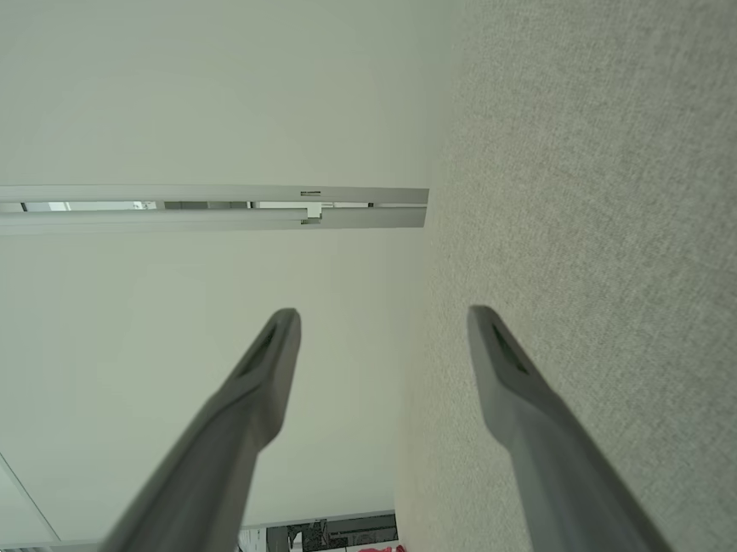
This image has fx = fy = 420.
In this photo, of the point at (30, 419) and the point at (218, 262), the more distant one is the point at (30, 419).
In this photo, of the point at (286, 355) and the point at (632, 142), the more distant one is the point at (632, 142).
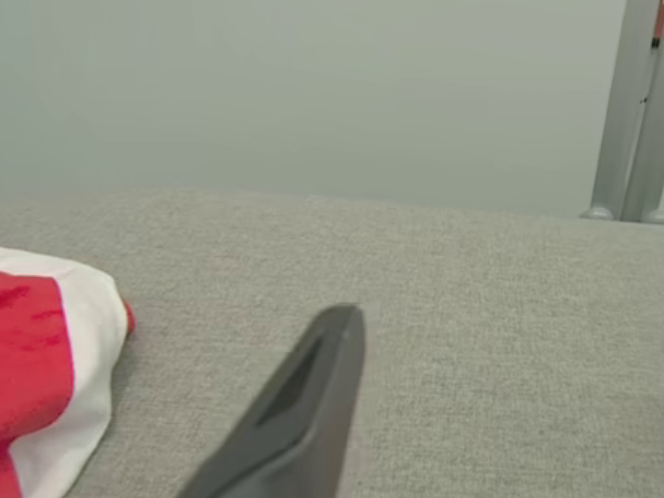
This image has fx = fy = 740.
In this photo, of the point at (12, 300) and the point at (128, 267), the more distant one is the point at (128, 267).
In this photo, of the point at (538, 411) and the point at (452, 262), the more distant one is the point at (452, 262).
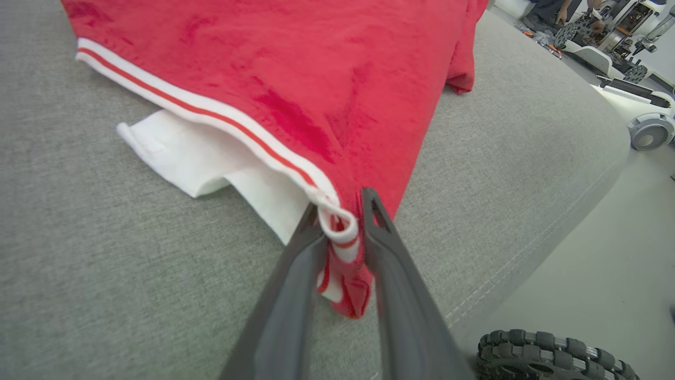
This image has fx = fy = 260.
In this photo, of the point at (150, 320) and the point at (434, 36), the more distant one is the point at (434, 36).
In this photo, of the point at (367, 83) and the point at (191, 177), the more distant one is the point at (367, 83).
